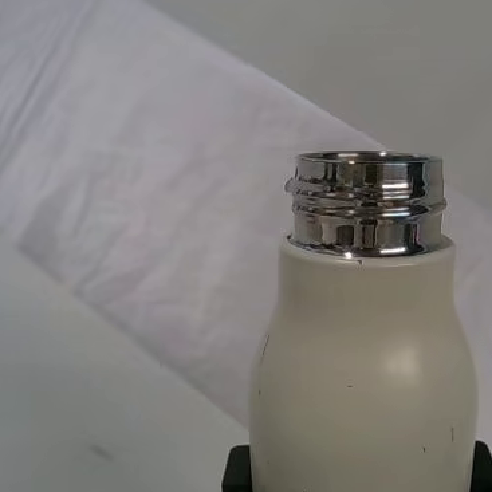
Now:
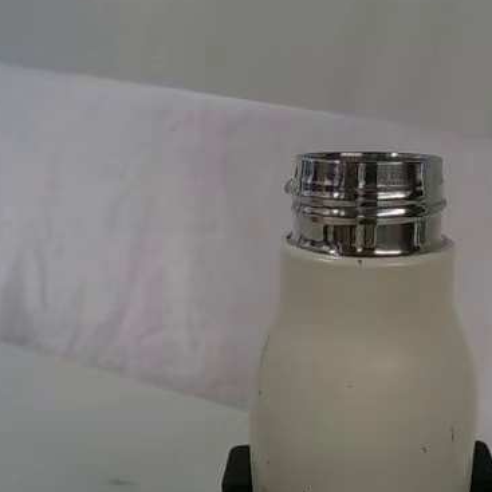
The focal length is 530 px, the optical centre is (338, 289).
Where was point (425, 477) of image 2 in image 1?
moved
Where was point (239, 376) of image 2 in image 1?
[236, 376]
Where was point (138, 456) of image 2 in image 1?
[126, 428]
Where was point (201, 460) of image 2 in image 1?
[184, 454]
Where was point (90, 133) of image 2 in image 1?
[189, 93]
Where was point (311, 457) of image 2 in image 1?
moved
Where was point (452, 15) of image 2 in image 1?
out of view
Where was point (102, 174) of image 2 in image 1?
[184, 136]
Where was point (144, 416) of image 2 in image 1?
[140, 386]
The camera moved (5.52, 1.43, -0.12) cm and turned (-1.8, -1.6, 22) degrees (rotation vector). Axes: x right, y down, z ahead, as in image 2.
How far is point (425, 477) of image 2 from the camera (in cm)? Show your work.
In image 1: it moved, so can't triangulate
Depth ≈ 13.9 cm
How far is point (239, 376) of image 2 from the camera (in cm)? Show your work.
In image 1: (236, 376)
Lens distortion: small
With the camera's turn undone = (236, 376) rotated by (1.8, 1.6, -22) degrees = (288, 388)
Disparity in x = 288 - 239 = 49 px
Pixels from centre = 288 - 338 = -50 px
Depth = (focal length · move right - pixels from centre · move ahead) / disparity = (530 · 5.52 - (-50) · (-0.12)) / 49 = (2925.6 - 6) / 49 = 2919.6 / 49 = 59.6 cm
